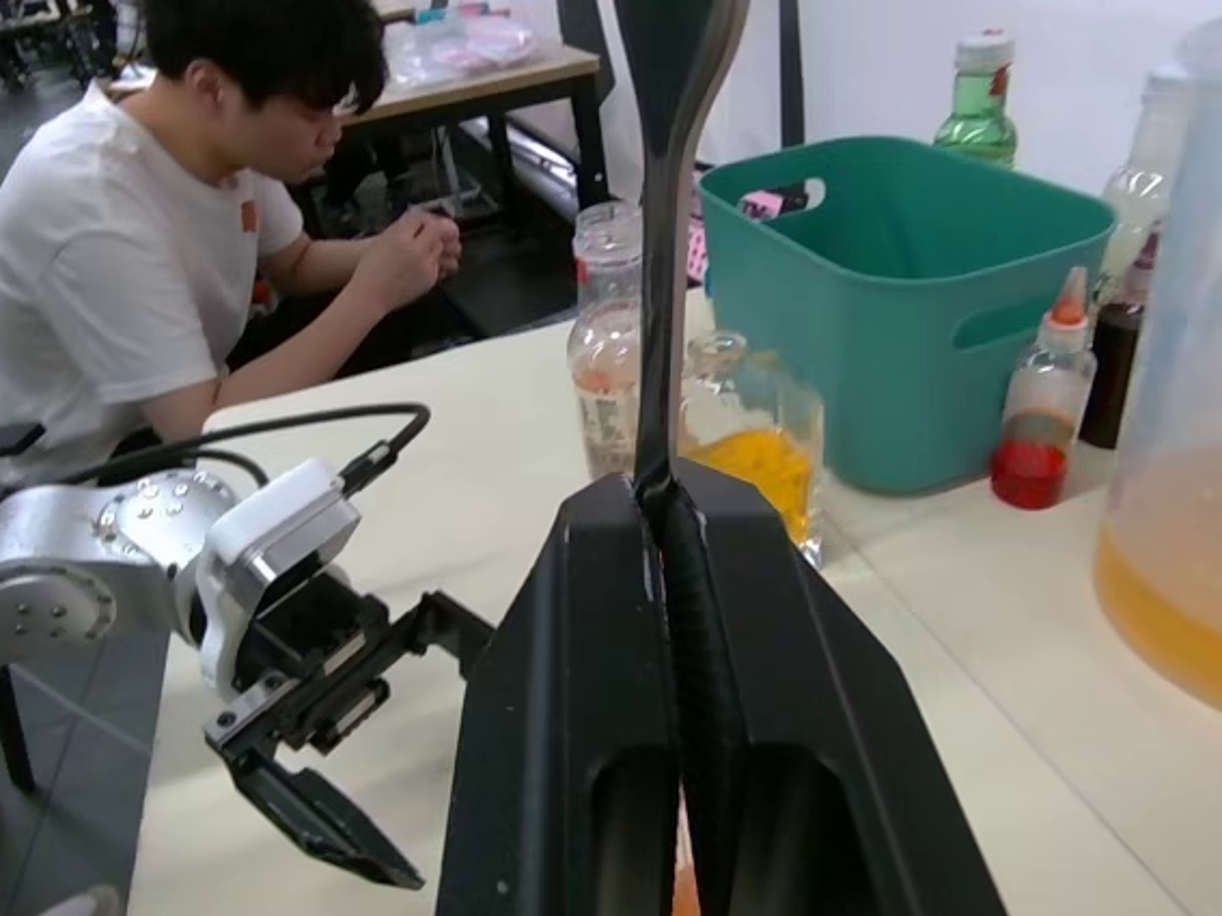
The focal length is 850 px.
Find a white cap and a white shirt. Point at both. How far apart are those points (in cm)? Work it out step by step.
White cap: at (981, 52), depth: about 64.3 cm
White shirt: at (115, 266), depth: about 87.2 cm
Gap across the image: about 79.5 cm
Depth gap = 87.2 - 64.3 = 22.9 cm
Straight-line distance = sqrt(gap across the image^2 + depth gap^2) = sqrt(79.5^2 + 22.9^2) = 82.7 cm
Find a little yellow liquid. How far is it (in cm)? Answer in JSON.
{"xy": [766, 460], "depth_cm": 43.7}
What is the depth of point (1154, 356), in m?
0.375
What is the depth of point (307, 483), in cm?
28.5
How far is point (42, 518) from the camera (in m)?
0.337
